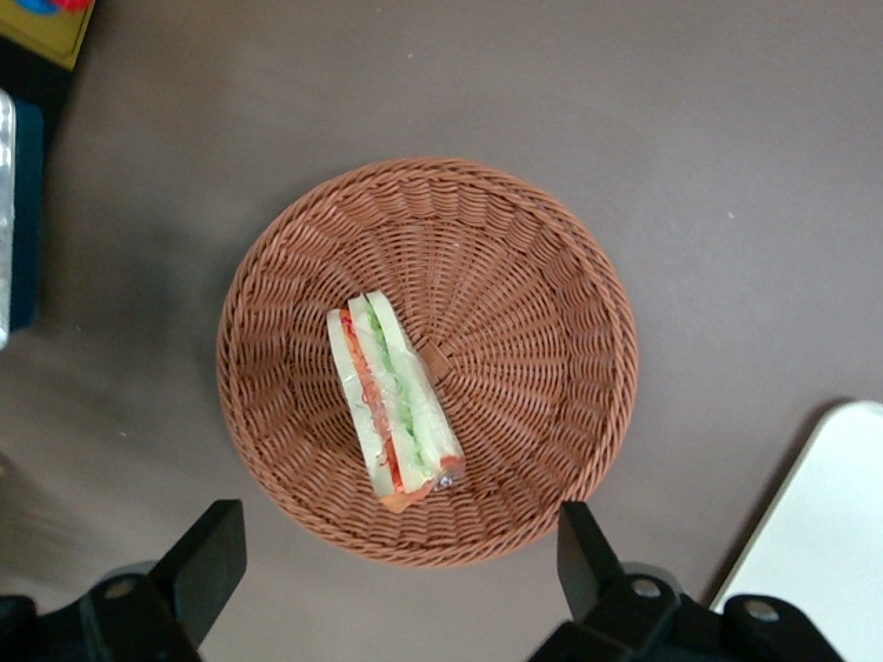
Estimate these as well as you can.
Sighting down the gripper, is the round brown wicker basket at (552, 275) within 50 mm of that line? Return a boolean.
false
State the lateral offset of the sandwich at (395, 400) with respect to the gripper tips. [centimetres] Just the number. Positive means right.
-1.8
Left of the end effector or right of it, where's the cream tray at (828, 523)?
right
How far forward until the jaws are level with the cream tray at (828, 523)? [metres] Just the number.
0.251
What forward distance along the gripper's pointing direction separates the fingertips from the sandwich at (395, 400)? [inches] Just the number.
6.8
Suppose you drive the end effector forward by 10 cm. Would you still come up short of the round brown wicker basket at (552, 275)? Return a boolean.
true
